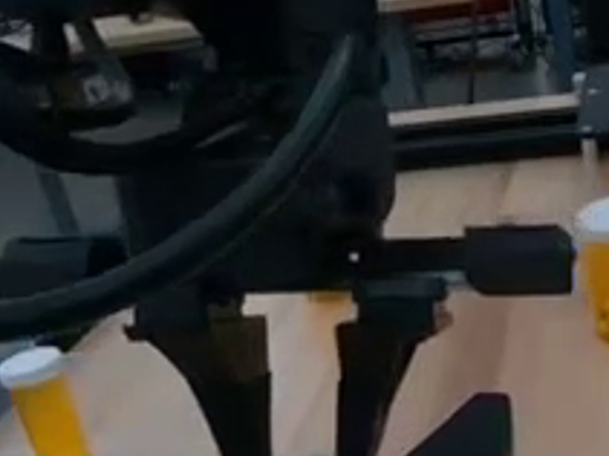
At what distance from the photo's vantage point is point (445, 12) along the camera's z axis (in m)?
2.124

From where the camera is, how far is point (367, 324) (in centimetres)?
28.3

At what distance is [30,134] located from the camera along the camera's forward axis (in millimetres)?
237

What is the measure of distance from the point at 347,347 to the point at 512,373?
0.633ft

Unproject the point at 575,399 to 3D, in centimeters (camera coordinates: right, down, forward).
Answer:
(12.7, 8.0, 42.0)

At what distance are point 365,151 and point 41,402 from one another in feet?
0.721

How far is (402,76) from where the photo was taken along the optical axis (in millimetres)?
2406

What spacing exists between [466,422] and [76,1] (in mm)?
165

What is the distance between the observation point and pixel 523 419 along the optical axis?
0.415m

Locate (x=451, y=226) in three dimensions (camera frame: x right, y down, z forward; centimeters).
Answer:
(10.4, -0.1, 65.0)

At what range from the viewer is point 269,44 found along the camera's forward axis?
0.912ft

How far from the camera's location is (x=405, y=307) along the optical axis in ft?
0.910

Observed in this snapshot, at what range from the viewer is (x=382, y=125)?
11.94 inches

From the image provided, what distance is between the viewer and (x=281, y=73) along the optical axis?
0.908 feet

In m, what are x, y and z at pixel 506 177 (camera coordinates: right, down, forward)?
(0.159, -0.040, 0.720)
